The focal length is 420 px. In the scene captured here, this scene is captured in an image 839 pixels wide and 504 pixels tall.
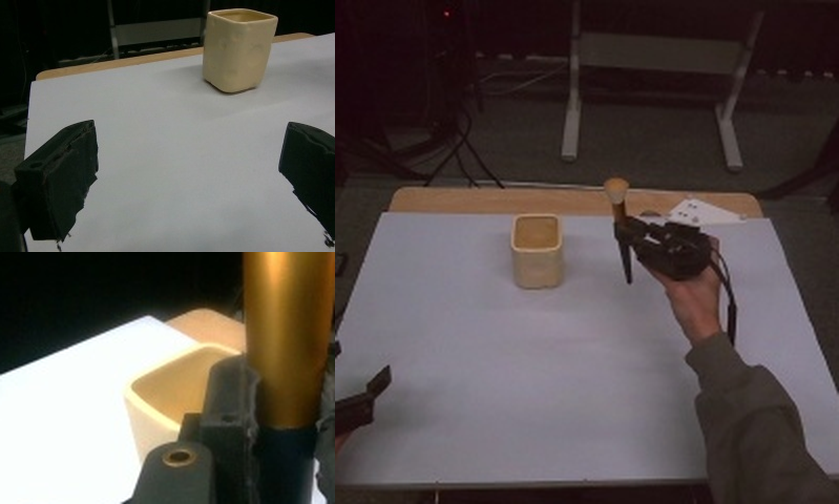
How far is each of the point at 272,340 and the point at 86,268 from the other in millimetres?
984

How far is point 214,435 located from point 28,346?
0.928 metres

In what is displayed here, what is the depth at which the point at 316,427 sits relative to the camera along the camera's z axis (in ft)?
0.302

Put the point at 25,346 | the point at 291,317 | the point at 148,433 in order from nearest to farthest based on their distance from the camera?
the point at 291,317 → the point at 148,433 → the point at 25,346

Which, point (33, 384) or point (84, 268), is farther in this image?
point (84, 268)

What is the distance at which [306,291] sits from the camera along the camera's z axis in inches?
3.23

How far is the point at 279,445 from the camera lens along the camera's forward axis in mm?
93

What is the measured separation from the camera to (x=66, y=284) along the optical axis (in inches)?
38.89

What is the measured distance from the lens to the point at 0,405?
48.1 centimetres

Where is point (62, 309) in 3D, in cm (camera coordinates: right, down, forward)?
(-22.6, -15.4, 99.5)

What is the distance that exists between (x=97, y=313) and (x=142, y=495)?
103.7 cm

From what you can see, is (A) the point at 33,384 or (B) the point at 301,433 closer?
(B) the point at 301,433

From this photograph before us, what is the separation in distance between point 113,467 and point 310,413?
30.0 centimetres

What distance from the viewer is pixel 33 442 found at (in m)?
0.420

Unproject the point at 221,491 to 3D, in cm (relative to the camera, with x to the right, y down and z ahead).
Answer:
(1.0, 2.1, 7.8)

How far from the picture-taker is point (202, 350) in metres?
0.300

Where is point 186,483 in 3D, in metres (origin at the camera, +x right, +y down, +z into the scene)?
(0.003, 0.016, 0.065)

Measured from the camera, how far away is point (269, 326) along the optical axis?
3.40 inches

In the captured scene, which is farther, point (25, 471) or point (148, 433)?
point (25, 471)

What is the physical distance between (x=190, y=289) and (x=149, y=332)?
2.640 ft

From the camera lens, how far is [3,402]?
48.7 centimetres

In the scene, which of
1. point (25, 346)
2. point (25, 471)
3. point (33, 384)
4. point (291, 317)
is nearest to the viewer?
point (291, 317)

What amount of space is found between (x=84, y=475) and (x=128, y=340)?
0.235 m
